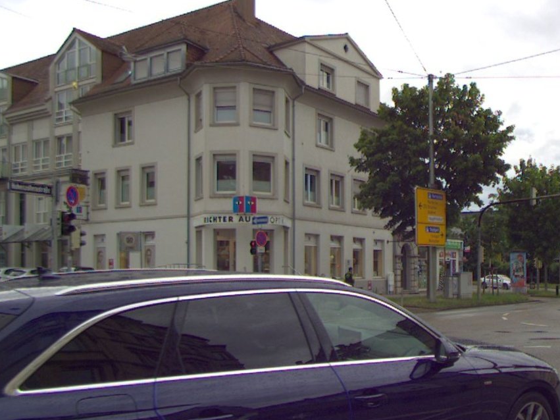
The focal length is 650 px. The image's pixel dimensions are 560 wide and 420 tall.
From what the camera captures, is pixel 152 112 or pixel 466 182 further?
pixel 152 112

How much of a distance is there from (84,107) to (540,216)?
3348cm

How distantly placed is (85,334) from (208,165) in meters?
30.3

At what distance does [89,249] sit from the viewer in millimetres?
39837

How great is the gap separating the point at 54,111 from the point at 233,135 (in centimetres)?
1812

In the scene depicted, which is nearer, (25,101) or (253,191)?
(253,191)

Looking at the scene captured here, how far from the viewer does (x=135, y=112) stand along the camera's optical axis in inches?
1487

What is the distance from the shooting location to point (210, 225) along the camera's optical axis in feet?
107

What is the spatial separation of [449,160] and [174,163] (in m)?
14.6

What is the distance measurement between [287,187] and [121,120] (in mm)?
10622

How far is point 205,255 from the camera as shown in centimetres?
3261

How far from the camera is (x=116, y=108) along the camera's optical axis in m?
38.8

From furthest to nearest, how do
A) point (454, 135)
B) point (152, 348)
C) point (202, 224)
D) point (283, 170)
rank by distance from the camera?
point (283, 170) > point (202, 224) > point (454, 135) > point (152, 348)

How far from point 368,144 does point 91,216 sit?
17.8m

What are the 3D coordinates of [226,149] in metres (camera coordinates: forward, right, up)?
(32.79, -2.54, 2.81)

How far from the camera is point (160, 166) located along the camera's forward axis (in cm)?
3630

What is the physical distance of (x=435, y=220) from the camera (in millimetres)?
29676

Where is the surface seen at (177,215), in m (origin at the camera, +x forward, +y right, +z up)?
(35.26, -5.32, -0.33)

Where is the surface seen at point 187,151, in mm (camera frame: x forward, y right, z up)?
(35048, -4717, 2878)

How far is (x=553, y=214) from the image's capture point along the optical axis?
48.2 metres

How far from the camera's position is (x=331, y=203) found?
127 feet

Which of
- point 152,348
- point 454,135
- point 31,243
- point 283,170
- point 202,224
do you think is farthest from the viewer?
point 31,243
